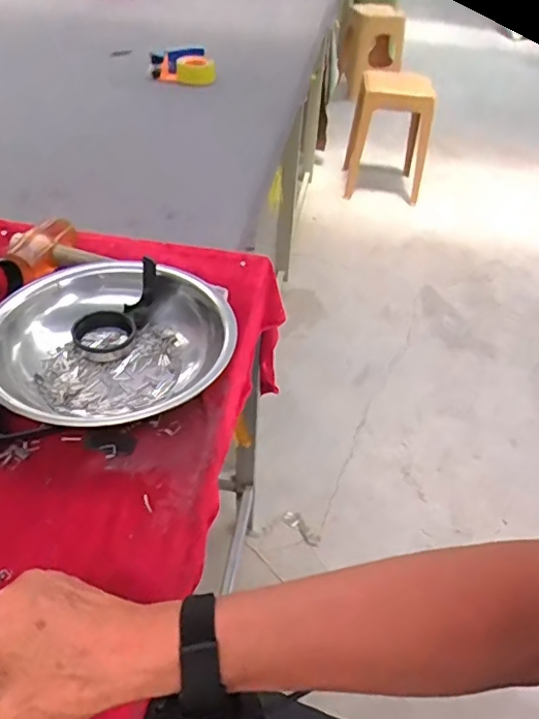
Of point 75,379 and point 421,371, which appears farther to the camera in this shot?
point 421,371

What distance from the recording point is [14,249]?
0.722 metres

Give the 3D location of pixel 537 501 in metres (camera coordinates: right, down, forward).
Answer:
(0.746, 0.395, 1.606)

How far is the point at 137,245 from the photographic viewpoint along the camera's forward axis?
32.98 inches

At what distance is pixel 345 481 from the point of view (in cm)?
142.1

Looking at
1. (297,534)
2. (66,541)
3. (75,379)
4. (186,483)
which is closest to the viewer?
(66,541)

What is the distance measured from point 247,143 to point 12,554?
1155 mm

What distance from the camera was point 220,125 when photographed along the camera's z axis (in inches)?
56.14

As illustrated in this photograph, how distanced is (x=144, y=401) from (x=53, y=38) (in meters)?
1.407

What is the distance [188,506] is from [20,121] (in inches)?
64.25

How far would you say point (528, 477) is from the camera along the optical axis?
166.5 cm

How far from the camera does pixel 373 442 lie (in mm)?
1540

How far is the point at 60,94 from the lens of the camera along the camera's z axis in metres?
1.650

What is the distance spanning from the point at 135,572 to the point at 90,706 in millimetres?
169

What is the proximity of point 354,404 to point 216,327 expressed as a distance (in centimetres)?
118.6

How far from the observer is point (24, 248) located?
72.5cm

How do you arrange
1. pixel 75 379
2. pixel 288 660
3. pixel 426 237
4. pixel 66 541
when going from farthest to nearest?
pixel 426 237 > pixel 75 379 > pixel 66 541 > pixel 288 660

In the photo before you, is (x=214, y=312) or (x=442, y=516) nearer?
(x=214, y=312)

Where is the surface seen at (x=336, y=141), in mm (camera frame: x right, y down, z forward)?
(289, -946, 2500)

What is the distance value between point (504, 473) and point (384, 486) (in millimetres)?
411

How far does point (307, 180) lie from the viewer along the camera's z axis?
2.551 m

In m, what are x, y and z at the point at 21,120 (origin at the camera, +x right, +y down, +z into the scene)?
(-0.750, -0.722, 1.741)
